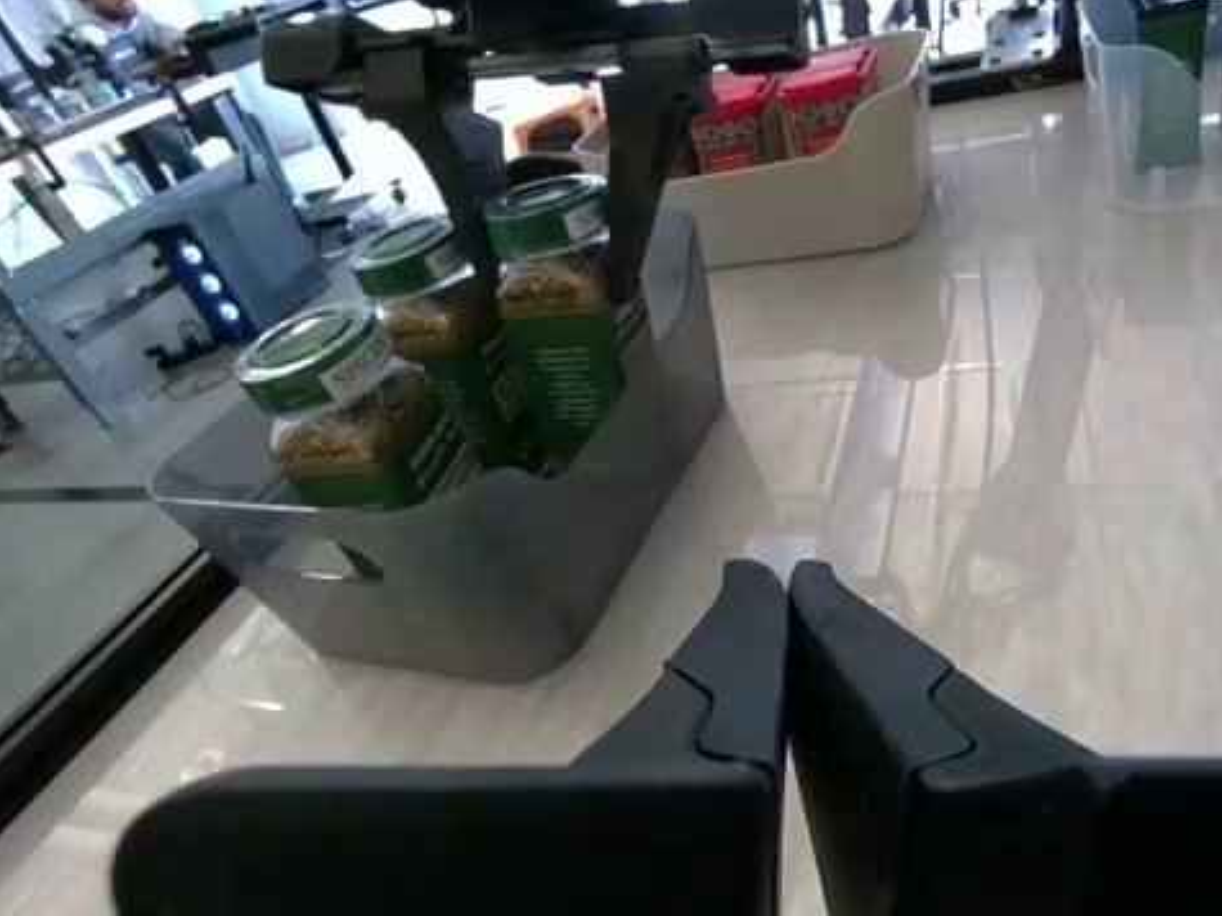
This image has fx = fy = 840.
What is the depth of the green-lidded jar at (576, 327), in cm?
30.9
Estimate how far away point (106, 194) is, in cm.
290.3
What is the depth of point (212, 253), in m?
2.95
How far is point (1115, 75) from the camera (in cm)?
46.4
